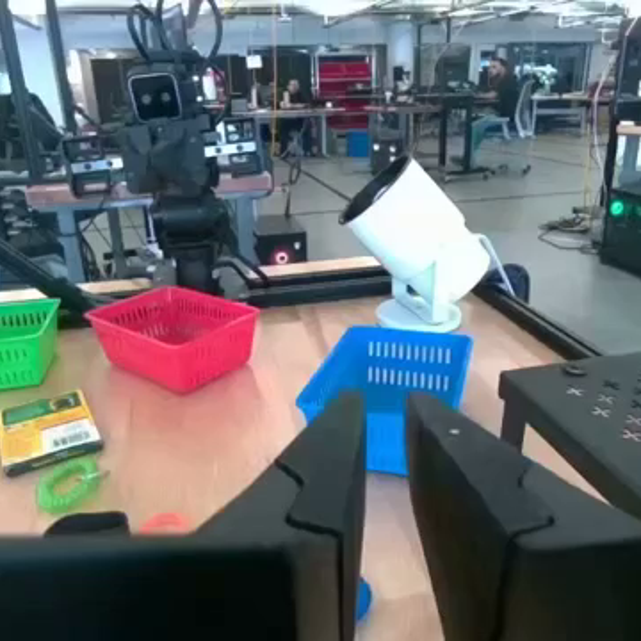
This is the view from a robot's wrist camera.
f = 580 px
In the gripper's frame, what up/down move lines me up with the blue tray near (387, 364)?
down by 17.1cm
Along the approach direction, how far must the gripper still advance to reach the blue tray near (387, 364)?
38.5cm
